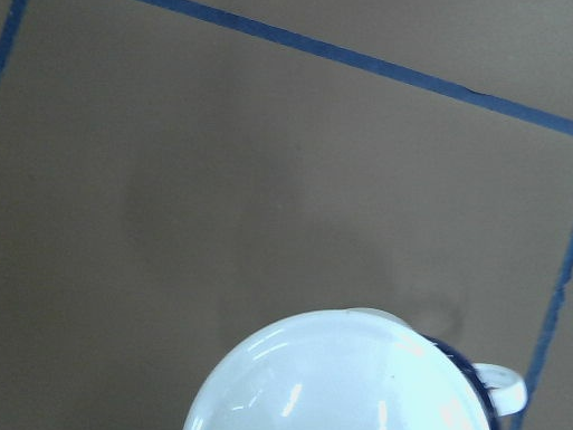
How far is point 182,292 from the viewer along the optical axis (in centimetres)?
33.9

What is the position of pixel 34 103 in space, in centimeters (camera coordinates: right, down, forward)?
(-16.3, -7.2, 33.8)

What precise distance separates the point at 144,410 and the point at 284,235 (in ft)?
0.471

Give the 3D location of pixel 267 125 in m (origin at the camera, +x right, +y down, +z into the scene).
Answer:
(-0.012, -0.059, 0.339)

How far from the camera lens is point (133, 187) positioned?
0.339 metres

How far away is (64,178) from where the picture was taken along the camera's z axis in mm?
338

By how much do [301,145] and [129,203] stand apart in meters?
0.117

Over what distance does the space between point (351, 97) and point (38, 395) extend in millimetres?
279

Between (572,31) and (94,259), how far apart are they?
0.351m

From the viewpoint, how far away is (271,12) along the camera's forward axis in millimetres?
339

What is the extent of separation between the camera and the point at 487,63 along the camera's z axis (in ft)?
1.114

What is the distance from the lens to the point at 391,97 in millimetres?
339

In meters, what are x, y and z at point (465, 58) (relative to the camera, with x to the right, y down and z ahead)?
(0.119, -0.104, 0.339)

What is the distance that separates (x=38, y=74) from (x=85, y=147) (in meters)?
0.056

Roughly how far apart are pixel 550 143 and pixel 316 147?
6.15 inches

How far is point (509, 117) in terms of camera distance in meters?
0.339

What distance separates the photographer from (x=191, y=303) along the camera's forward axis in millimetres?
339

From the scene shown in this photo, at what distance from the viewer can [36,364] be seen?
339 mm
